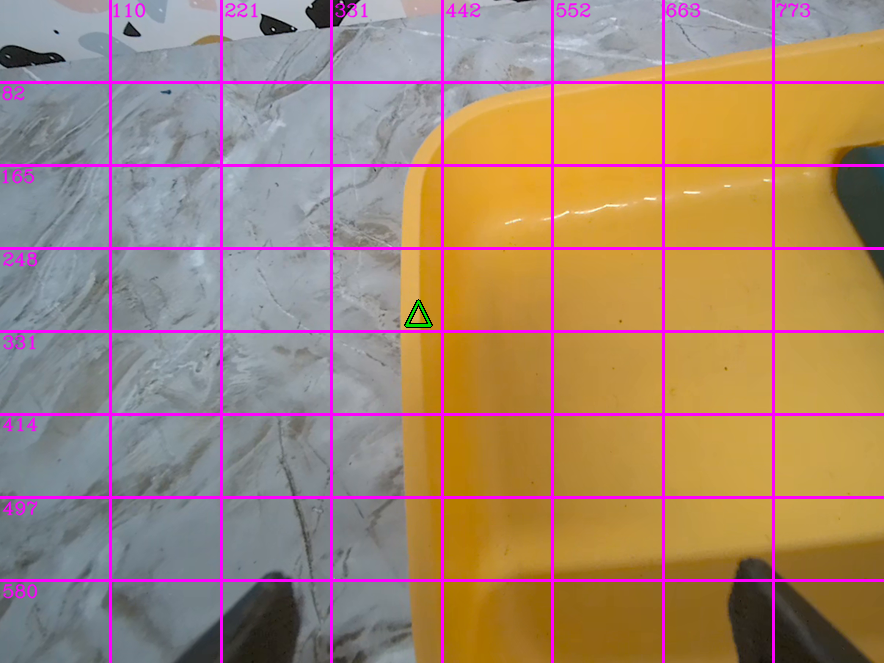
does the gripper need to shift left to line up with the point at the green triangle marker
Yes
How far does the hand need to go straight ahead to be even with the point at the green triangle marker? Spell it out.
Ten centimetres
